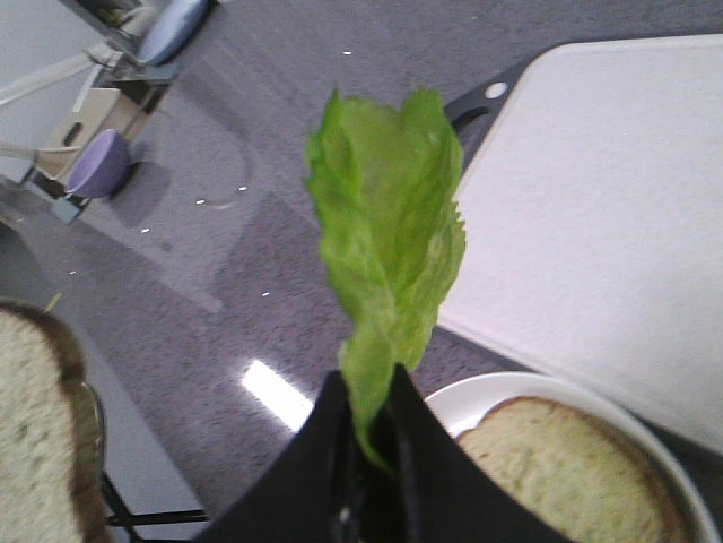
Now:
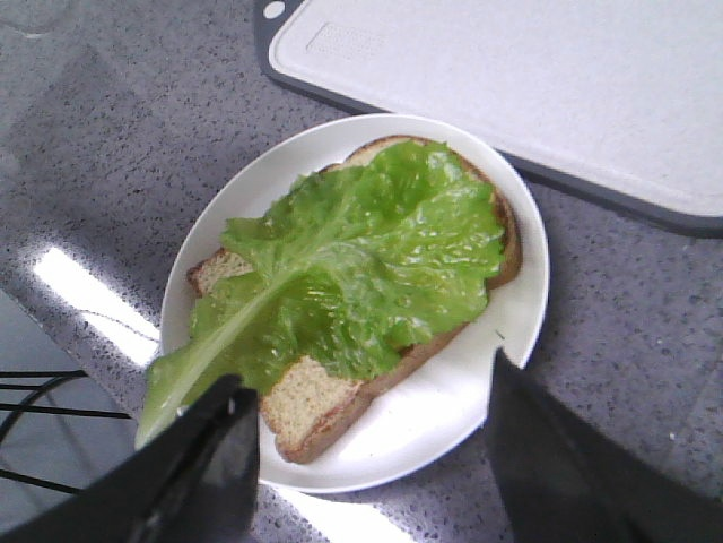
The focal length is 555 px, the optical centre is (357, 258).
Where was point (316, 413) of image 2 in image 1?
out of view
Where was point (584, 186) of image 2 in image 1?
out of view
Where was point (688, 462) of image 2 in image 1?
out of view
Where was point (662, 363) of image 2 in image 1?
out of view
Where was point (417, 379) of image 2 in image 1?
out of view
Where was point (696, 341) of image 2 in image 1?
out of view
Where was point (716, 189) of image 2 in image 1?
out of view
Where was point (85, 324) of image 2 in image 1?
out of view
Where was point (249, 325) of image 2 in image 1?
out of view
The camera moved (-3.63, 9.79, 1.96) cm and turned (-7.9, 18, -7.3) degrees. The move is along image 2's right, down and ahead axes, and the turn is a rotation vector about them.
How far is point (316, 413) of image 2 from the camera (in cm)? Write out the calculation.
In image 1: out of view, so can't triangulate
Depth ~ 22.5 cm
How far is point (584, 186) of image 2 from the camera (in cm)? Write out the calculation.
In image 1: out of view, so can't triangulate
Depth ~ 24.8 cm
